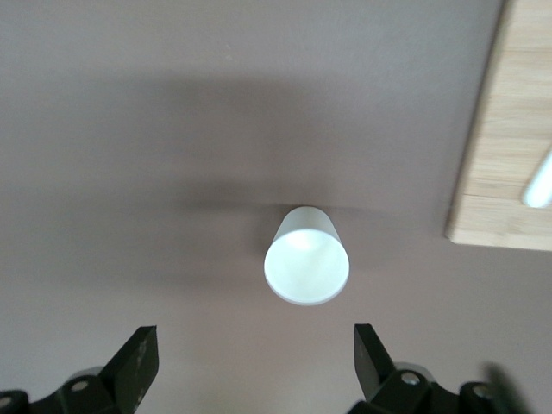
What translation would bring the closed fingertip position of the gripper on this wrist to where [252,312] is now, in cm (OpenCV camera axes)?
(-2.2, 7.2, 25.7)

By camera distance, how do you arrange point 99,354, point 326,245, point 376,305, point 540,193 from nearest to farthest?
point 326,245
point 540,193
point 376,305
point 99,354

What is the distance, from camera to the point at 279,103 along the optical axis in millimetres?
323

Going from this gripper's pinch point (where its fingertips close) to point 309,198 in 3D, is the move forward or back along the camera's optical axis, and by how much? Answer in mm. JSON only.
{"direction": "forward", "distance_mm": 194}

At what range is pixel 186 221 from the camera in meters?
0.379

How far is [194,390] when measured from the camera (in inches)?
18.98

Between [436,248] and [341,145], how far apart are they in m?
0.159

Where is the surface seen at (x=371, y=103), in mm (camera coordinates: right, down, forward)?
(89, -99, 316)

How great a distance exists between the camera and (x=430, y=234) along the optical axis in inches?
14.20

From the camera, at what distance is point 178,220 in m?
0.380

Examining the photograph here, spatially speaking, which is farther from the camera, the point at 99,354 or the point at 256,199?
the point at 99,354

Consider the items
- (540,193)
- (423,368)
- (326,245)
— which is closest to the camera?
(326,245)

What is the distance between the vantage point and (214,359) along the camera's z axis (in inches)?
17.93

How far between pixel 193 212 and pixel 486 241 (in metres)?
0.315

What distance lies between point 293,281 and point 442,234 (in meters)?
0.175

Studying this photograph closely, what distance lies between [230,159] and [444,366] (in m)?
0.376

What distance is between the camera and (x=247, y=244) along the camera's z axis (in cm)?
38.4

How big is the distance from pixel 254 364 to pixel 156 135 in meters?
0.321

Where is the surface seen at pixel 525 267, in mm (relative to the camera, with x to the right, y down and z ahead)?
(274, 66, 366)

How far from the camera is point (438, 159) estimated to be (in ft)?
1.084

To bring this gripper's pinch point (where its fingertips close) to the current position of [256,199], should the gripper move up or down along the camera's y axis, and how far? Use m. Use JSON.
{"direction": "up", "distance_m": 0.069}

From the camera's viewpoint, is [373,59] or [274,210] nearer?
[373,59]

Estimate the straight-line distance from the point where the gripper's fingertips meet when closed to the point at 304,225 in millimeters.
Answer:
146

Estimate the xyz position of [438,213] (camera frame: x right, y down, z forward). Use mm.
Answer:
(170, 5, 352)

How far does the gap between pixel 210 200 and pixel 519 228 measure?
0.324 metres

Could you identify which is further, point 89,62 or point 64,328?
point 64,328

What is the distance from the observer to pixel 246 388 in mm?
472
